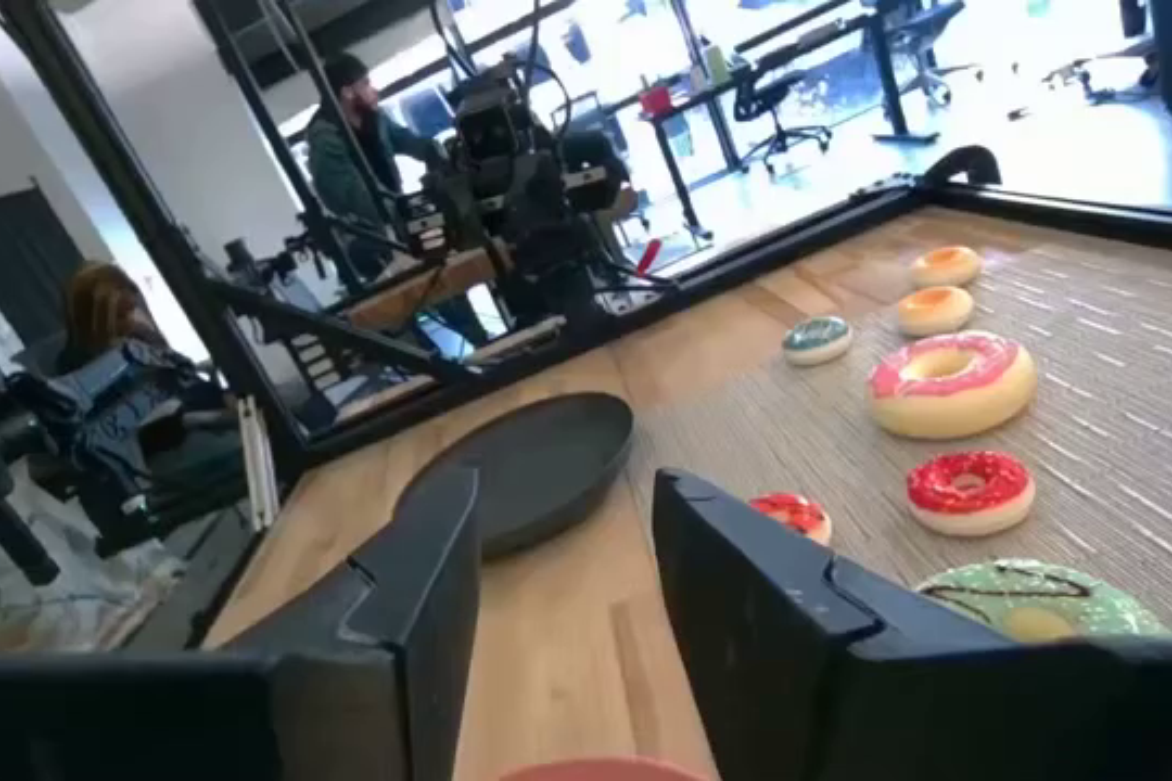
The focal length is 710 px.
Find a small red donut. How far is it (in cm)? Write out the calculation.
Position in the image: (799, 506)
Edges: (763, 494), (830, 530)
Span in the image = sqrt((830 - 763)**2 + (530 - 494)**2) = 76 px
Real span ~ 3.7 cm
Distance from the camera = focal length * real span / span in the image = 710 * 3.7 / 76 = 34.6 cm
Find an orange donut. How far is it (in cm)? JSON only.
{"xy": [947, 267], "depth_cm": 54.0}
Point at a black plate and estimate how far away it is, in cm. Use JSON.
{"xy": [548, 454], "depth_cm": 55.4}
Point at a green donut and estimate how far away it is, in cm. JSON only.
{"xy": [1040, 599], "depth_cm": 24.4}
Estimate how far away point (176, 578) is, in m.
3.156
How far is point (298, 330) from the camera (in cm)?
77.0
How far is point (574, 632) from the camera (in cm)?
37.3
